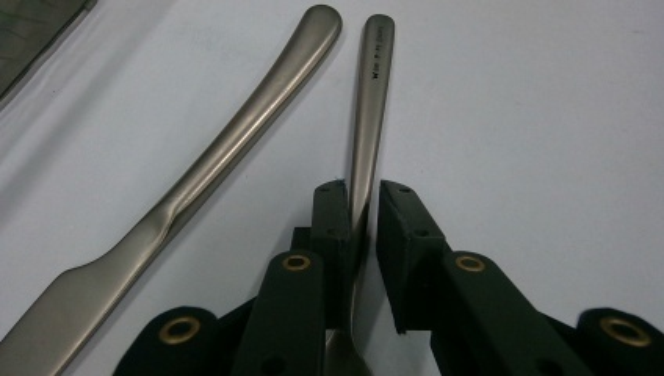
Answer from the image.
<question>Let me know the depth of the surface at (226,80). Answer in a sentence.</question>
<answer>The surface at (226,80) has a depth from the camera of 14cm.</answer>
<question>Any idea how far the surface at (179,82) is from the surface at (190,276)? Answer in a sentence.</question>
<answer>Measured point to point, the surface at (179,82) and the surface at (190,276) are 8cm apart.</answer>
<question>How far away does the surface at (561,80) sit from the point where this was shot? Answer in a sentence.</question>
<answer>In this image, the depth of the surface at (561,80) is roughly 14cm.</answer>
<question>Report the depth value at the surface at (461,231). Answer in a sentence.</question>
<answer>From the lens, the surface at (461,231) is about 11cm away.</answer>
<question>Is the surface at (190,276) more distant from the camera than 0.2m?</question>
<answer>No.</answer>
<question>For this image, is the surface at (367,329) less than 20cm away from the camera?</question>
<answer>Yes.</answer>
